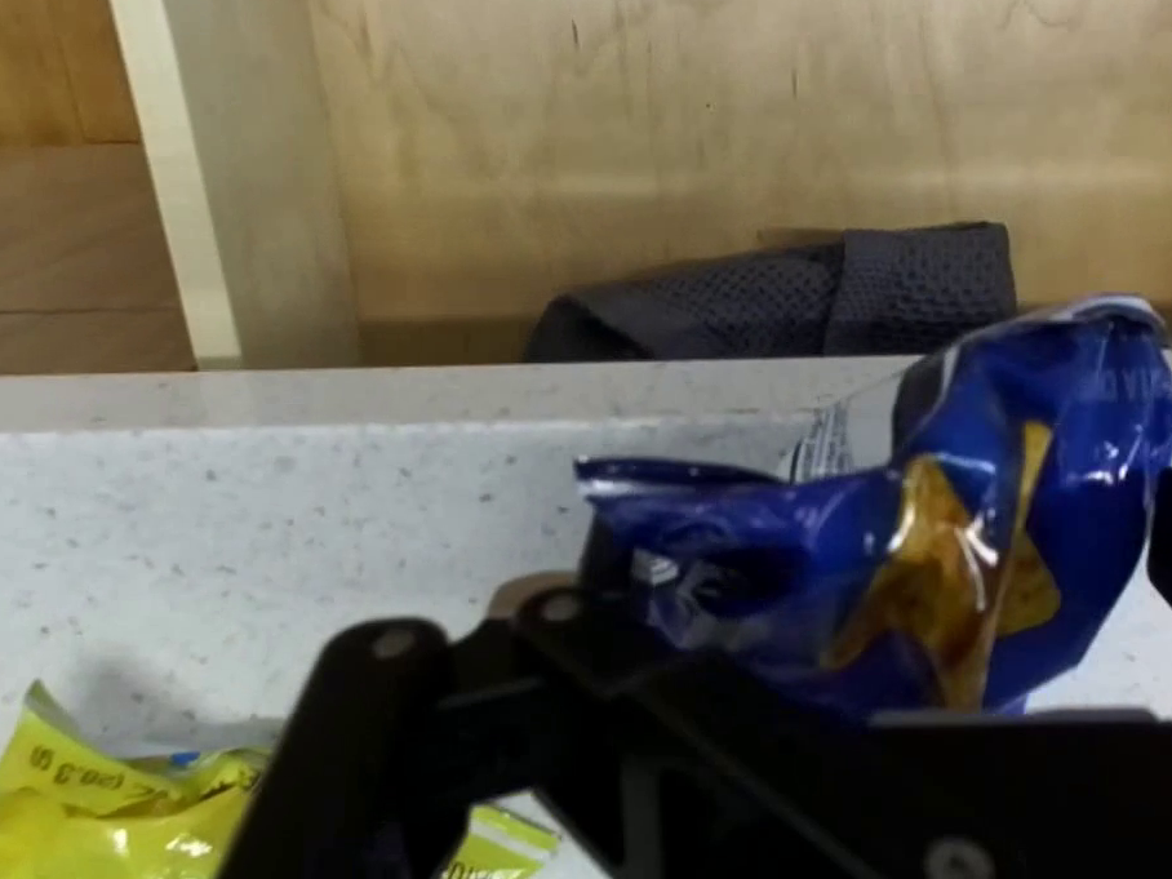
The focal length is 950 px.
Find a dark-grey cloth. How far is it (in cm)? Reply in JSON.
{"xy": [874, 293], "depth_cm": 31.0}
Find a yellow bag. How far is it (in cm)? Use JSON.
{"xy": [88, 816], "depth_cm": 20.0}
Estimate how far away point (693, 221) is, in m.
0.34
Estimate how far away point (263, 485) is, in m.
0.20
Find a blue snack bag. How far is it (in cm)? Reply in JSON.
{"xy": [937, 541], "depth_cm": 13.5}
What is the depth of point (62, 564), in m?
0.21
